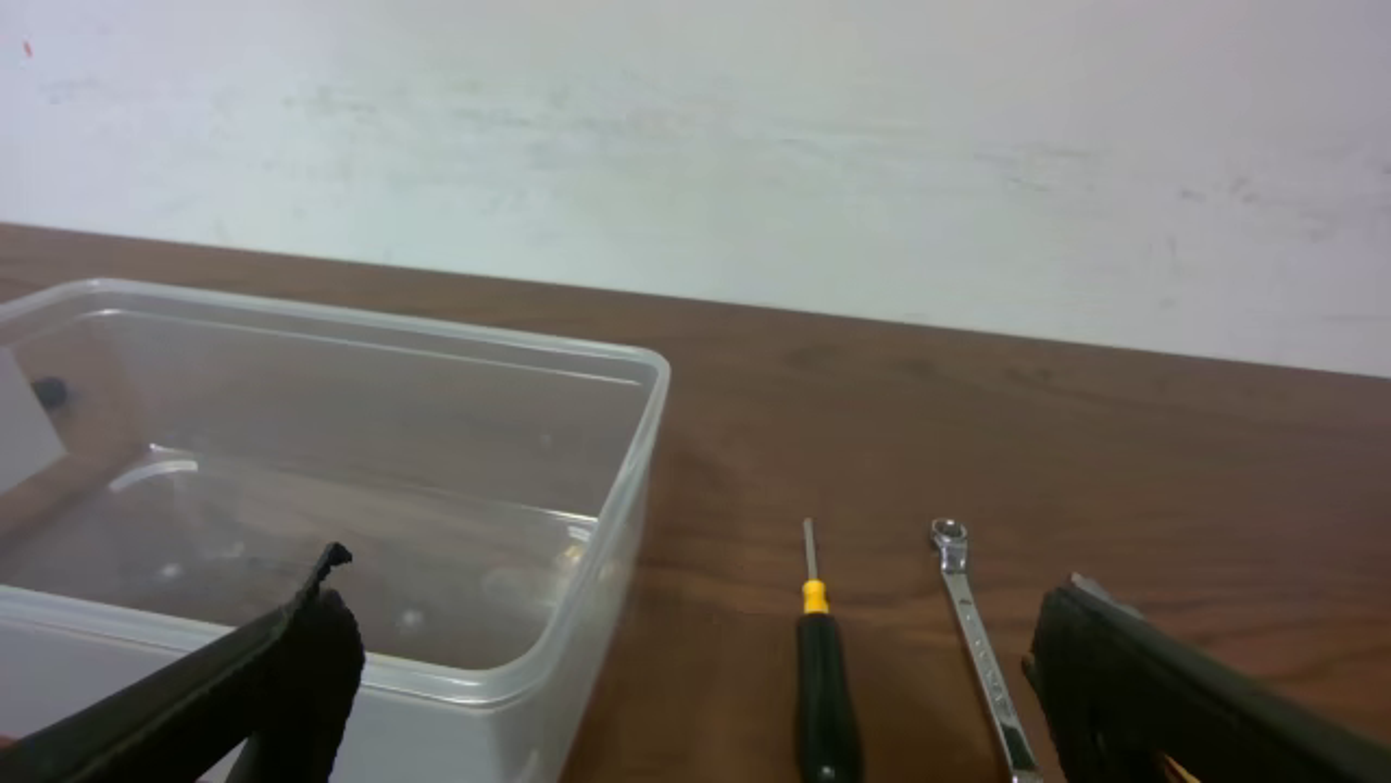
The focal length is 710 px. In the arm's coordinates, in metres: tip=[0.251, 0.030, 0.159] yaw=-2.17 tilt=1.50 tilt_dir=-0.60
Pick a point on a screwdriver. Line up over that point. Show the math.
Screwdriver: at (829, 736)
Going straight down, the gripper lands: below the image
Gap right in the image ≈ 0.054 m
Gap up in the image ≈ 0.096 m
Image right, in the arm's axes = (cos(yaw), sin(yaw)) = (cos(-2.17), sin(-2.17)) = (-0.564, -0.826)
Image up, in the arm's axes = (-sin(yaw), cos(yaw)) = (0.826, -0.564)
Move = gap right × image right + gap up × image up = 0.054 × (-0.564, -0.826) + 0.096 × (0.826, -0.564) = (0.049, -0.099) m
Target = tip + move = (0.251, 0.030) + (0.049, -0.099) = (0.300, -0.069) m
Length of the move = √(0.049² + (-0.099)²) = 0.110 m
Lined up to begin with (within 0.02 m)? 0.110 ≥ 0.02, so no
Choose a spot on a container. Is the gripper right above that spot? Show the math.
Container: at (264, 427)
Going straight down, the gripper lands: below the image
Gap right in the image ≈ -0.219 m
Gap up in the image ≈ 0.241 m
Image right, in the arm's axes = (cos(yaw), sin(yaw)) = (cos(-2.17), sin(-2.17)) = (-0.564, -0.826)
Image up, in the arm's axes = (-sin(yaw), cos(yaw)) = (0.826, -0.564)
Move = gap right × image right + gap up × image up = -0.219 × (-0.564, -0.826) + 0.241 × (0.826, -0.564) = (0.323, 0.045) m
Target = tip + move = (0.251, 0.030) + (0.323, 0.045) = (0.574, 0.075) m
Length of the move = √(0.323² + 0.045²) = 0.326 m
Lined up (within 0.02 m)? 0.326 ≥ 0.02, so no
